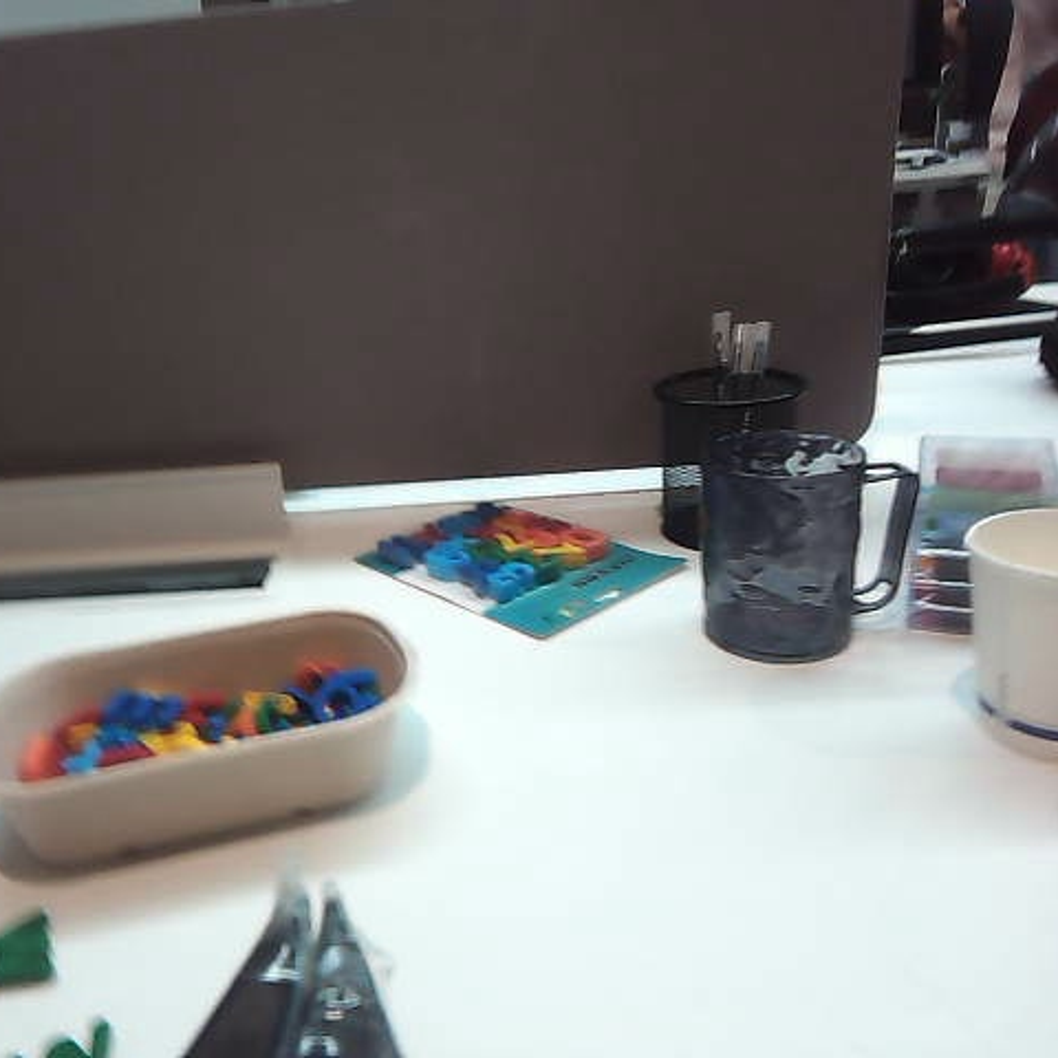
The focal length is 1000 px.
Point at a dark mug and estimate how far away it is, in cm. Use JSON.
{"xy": [783, 545], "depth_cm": 47.7}
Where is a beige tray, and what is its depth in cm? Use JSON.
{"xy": [184, 776], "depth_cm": 38.5}
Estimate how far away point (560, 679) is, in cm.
50.2
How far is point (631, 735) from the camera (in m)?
0.452
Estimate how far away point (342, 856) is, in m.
0.394
